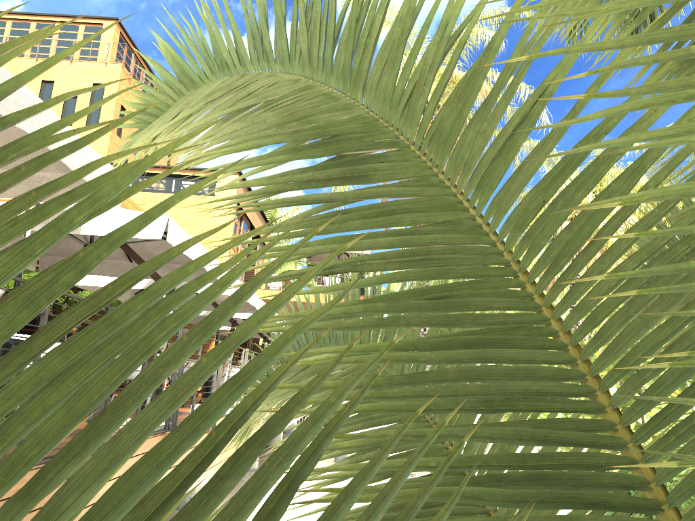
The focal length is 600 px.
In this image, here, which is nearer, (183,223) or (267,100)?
(267,100)

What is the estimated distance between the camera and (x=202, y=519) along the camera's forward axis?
1.20ft

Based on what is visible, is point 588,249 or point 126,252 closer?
point 588,249

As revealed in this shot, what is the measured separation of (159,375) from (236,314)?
38.1ft

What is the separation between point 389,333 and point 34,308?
111cm

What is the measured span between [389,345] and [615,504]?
0.25 meters

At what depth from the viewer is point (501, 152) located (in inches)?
31.3

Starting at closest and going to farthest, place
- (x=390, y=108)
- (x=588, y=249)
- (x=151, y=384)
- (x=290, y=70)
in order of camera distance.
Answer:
(x=151, y=384) < (x=588, y=249) < (x=390, y=108) < (x=290, y=70)

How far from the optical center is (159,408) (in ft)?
1.26

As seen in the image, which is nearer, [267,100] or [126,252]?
[267,100]

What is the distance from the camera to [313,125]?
99 centimetres

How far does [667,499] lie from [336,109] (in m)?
0.76

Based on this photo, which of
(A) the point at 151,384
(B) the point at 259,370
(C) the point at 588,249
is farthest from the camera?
(C) the point at 588,249

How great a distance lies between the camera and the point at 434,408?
59 cm

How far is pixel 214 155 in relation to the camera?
1002 millimetres

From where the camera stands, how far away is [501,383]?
59cm

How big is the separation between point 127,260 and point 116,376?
7615mm

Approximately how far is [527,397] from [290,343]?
271mm

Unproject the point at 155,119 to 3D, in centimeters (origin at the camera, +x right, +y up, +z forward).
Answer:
(-62, 42, 196)

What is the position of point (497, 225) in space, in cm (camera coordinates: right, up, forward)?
(19, 3, 76)

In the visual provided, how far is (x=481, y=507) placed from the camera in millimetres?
988

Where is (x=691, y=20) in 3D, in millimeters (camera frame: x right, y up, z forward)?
(664, 442, 1162)

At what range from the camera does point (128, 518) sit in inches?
14.0
